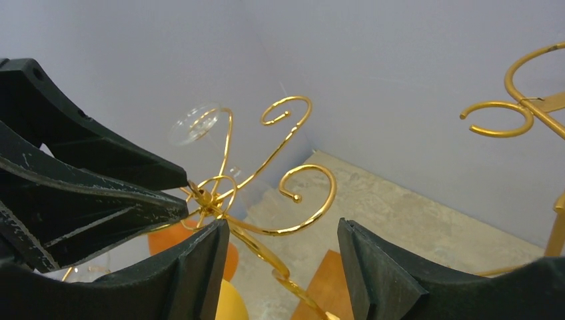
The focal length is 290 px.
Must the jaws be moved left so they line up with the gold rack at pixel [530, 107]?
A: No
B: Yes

A

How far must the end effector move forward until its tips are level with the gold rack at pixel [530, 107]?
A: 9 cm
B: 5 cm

B

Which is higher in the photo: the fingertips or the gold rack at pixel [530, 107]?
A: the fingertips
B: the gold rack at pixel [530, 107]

B

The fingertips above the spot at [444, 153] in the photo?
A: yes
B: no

B

